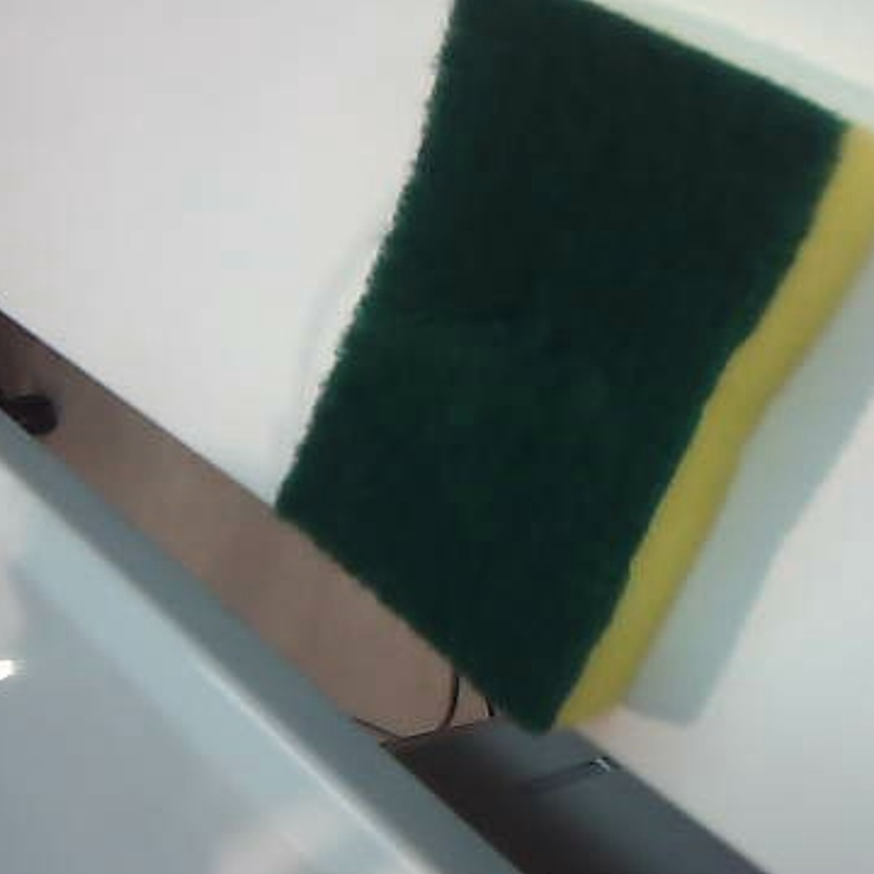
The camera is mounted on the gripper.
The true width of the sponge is 7 cm.
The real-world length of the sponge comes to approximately 10 cm.
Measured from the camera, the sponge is 16 cm away.
